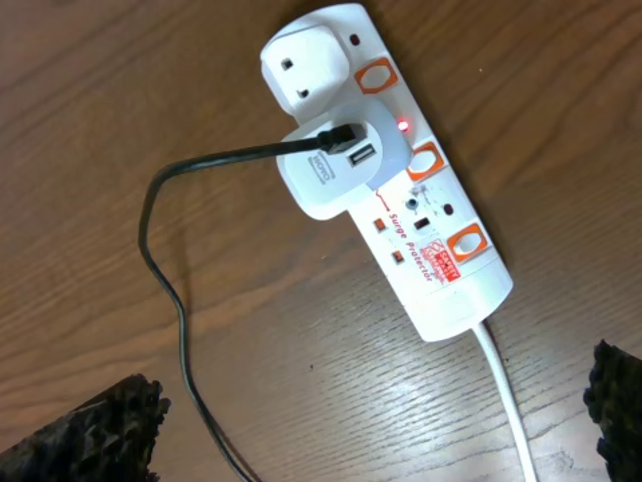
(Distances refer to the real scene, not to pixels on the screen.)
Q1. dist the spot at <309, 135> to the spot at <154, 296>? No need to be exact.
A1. 19 centimeters

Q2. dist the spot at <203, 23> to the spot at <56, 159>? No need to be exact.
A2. 15 centimeters

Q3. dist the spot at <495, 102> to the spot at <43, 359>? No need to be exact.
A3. 41 centimeters

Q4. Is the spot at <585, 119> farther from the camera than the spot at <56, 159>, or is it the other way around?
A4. the spot at <56, 159>

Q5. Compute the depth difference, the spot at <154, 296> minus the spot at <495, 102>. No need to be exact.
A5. 9 centimeters

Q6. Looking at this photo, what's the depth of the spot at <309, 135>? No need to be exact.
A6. 22 centimeters

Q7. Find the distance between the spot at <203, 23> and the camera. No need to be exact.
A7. 29 centimeters

